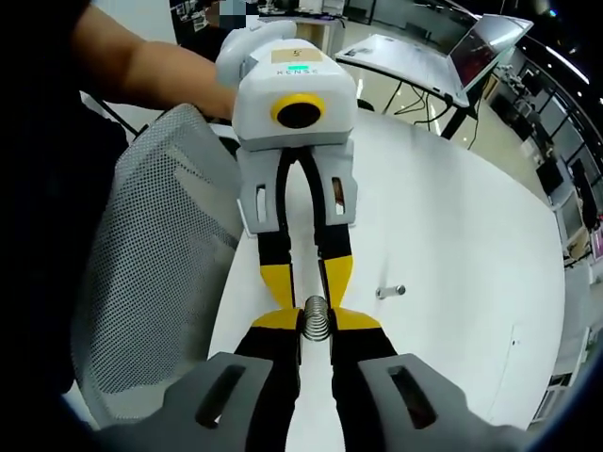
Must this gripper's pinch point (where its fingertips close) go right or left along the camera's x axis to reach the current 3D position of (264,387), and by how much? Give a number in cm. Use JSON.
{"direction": "left", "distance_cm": 1.7}

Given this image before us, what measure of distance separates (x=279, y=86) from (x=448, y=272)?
0.331 meters

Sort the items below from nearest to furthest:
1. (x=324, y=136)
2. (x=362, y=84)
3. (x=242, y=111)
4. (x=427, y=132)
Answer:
1. (x=242, y=111)
2. (x=324, y=136)
3. (x=427, y=132)
4. (x=362, y=84)

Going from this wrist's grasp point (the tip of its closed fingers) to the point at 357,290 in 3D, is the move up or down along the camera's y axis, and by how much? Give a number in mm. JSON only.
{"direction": "down", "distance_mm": 25}

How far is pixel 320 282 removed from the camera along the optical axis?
24.7 cm

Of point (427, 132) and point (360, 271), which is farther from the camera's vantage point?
point (427, 132)

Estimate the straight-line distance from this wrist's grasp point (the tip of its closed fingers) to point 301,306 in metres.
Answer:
0.116

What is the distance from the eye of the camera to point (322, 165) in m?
0.132

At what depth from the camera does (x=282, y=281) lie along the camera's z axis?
128 millimetres

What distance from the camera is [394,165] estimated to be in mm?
337

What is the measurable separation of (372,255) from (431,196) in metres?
0.174

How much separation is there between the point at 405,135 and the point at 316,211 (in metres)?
0.370

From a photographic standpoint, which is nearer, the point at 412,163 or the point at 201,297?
the point at 201,297

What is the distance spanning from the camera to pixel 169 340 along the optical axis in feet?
0.561

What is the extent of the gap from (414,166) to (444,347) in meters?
0.329

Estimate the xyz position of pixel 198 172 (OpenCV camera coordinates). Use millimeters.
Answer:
(-133, -62, 210)

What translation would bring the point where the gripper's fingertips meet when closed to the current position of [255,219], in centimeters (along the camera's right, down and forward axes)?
(-3.8, -6.4, 0.1)

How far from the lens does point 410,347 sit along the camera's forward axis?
0.210m

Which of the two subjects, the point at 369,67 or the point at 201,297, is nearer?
the point at 201,297

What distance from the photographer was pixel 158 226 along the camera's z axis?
172mm

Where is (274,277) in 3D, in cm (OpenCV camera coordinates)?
(-2.2, 3.5, 12.8)

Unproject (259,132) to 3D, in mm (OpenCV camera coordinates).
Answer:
(-27, -51, 100)

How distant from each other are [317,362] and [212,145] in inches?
11.56

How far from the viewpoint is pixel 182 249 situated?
0.670ft

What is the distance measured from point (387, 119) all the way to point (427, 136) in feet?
0.353

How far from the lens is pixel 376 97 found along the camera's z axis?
165.7cm

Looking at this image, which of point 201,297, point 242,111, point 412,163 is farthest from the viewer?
point 412,163
